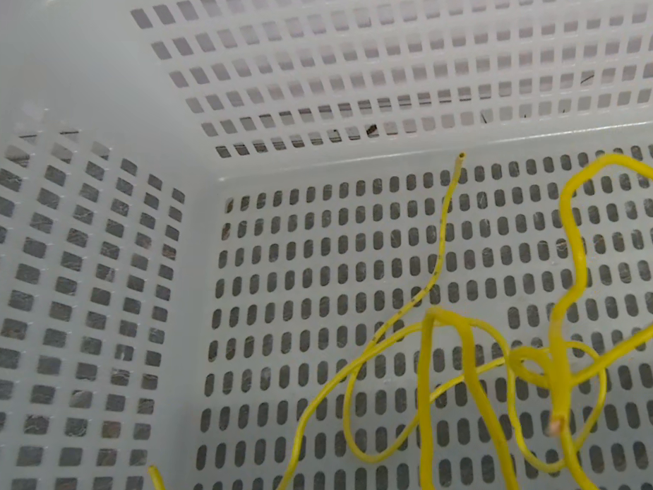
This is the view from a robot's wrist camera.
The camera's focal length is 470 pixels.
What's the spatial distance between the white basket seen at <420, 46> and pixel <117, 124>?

roughly 148 millimetres

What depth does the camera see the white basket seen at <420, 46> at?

roughly 230 millimetres

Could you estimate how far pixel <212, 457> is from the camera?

roughly 240 millimetres

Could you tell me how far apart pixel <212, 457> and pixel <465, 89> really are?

roughly 209 millimetres

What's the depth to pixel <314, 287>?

roughly 258 millimetres

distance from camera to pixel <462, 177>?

roughly 256 millimetres

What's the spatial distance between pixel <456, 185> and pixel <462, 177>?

roughly 7 millimetres

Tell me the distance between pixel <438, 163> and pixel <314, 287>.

roughly 93 millimetres

